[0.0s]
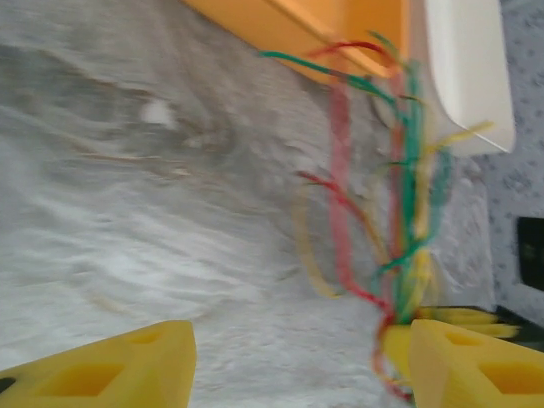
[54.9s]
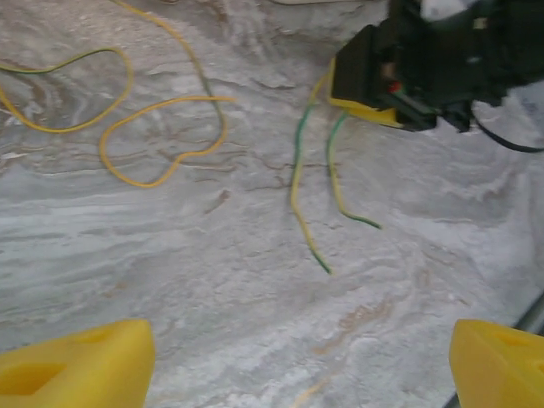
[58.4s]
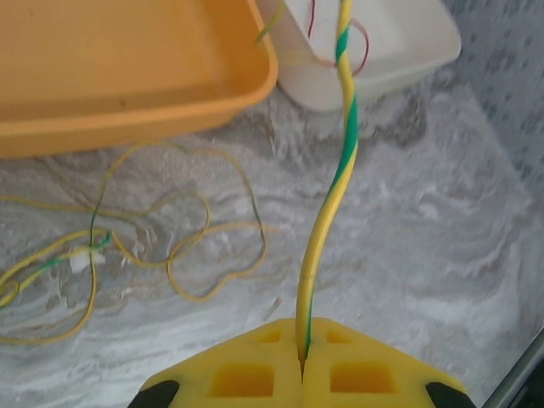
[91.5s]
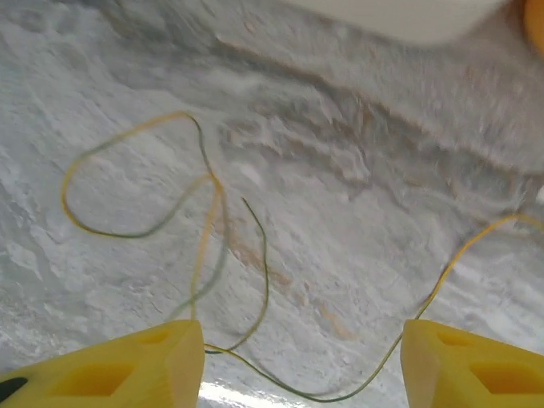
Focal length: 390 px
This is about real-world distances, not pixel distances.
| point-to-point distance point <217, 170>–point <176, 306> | 9.2cm. |
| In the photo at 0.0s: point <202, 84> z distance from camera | 26.6cm. |
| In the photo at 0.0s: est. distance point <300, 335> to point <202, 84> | 19.7cm. |
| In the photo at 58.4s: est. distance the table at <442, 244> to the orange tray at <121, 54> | 38.7cm. |
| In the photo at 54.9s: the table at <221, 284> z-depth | 23.9cm. |
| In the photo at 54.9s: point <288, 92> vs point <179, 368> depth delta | 11.2cm. |
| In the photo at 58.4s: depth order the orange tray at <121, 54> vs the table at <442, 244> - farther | The table. |
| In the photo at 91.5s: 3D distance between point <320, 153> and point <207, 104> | 8.3cm. |
